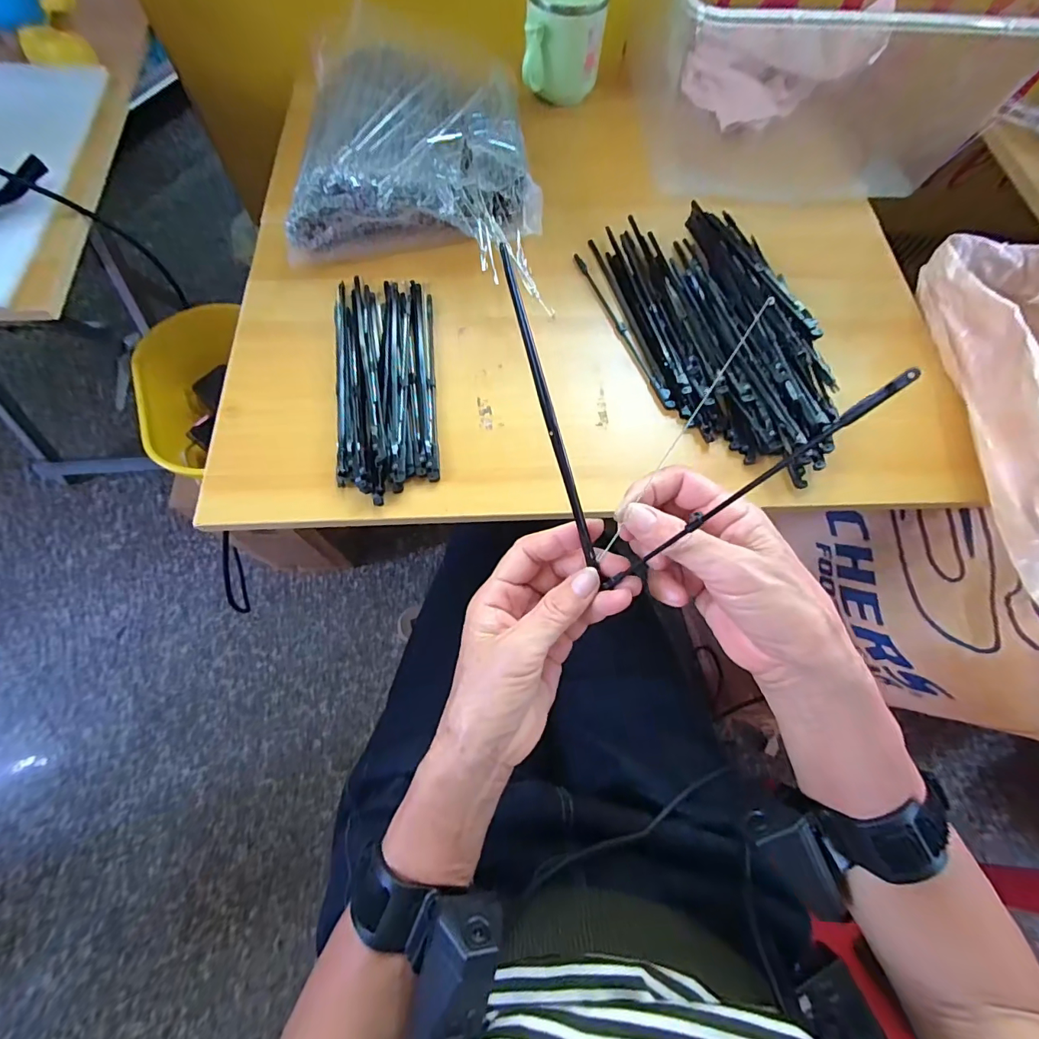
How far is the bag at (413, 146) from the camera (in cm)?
41.3
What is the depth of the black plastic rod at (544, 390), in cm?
23.7
